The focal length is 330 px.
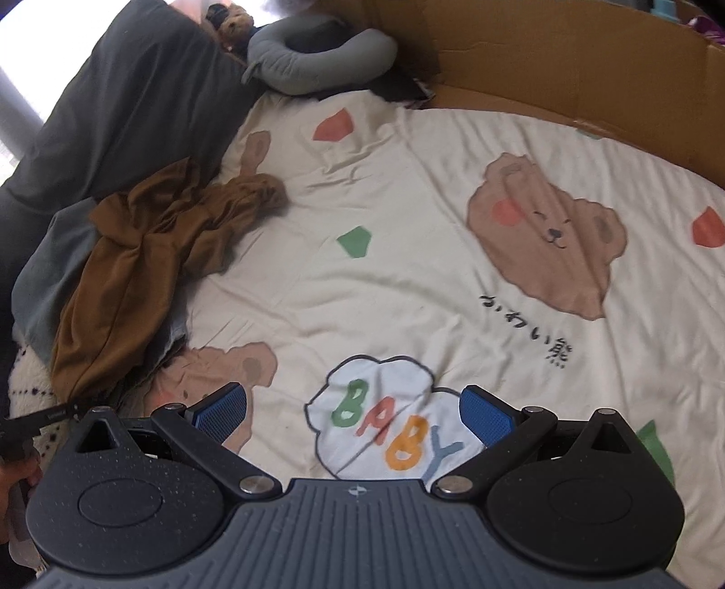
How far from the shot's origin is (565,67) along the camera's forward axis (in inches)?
13.83

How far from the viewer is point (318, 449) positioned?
0.969 feet

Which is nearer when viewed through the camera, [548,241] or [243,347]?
[548,241]

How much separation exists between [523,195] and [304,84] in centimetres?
44.2

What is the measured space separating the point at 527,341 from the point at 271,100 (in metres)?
0.657

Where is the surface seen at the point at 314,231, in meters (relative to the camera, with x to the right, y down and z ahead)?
(-0.059, -0.099, 0.446)

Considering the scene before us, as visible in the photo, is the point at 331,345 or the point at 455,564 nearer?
the point at 455,564

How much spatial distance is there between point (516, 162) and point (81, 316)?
655 mm

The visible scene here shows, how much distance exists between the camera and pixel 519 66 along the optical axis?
1.379 ft

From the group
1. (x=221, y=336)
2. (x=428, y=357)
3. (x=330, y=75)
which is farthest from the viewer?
(x=330, y=75)

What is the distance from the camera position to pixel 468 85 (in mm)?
551

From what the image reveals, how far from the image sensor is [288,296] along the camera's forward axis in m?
0.405

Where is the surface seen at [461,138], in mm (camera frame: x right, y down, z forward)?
(150, -242, 433)

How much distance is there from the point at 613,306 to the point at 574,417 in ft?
0.366

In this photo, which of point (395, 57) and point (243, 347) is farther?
point (395, 57)

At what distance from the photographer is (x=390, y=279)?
0.361m

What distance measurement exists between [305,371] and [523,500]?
314mm

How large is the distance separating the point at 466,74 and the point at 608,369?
1.941 ft

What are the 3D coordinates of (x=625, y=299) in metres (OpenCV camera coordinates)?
(0.251, -0.006, 0.247)

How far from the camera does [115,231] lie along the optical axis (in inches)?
17.73

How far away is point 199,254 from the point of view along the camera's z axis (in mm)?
459

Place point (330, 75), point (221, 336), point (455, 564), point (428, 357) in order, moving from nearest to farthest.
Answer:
point (455, 564) < point (428, 357) < point (221, 336) < point (330, 75)

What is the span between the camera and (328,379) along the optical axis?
13.03 inches
